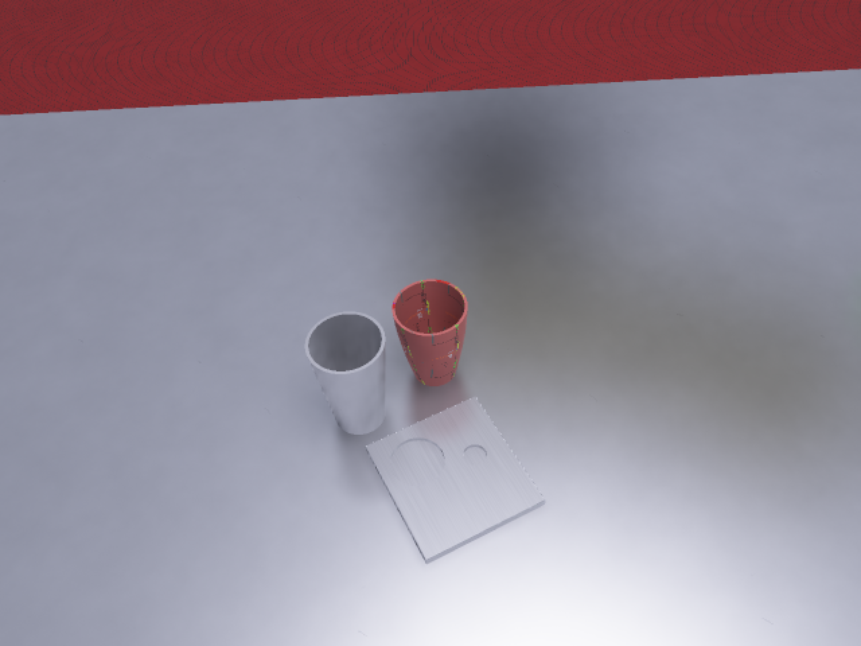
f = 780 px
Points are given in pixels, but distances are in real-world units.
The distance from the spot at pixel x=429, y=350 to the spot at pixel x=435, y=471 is 112mm.
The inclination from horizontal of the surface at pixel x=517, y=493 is 0°.
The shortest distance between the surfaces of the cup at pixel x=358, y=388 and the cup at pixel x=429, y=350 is 21mm.
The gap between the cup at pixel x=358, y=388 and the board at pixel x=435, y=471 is 16mm.
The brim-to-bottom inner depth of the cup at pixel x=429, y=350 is 92mm.
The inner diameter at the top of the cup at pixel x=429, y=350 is 65mm.
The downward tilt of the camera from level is 49°.
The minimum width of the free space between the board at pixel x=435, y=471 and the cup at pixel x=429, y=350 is 30mm.
